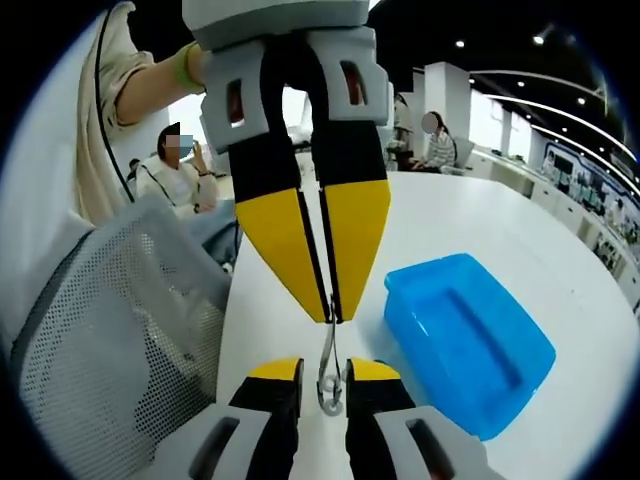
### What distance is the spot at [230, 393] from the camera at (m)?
~0.143 meters.

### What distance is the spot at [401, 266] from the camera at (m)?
~0.274 meters.

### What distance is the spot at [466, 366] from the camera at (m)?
~0.145 meters.

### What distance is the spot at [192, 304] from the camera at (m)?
~0.207 meters.

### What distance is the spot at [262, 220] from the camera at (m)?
~0.061 meters.

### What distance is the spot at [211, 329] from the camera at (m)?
~0.214 meters.

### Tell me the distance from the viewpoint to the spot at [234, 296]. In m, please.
~0.239 meters.

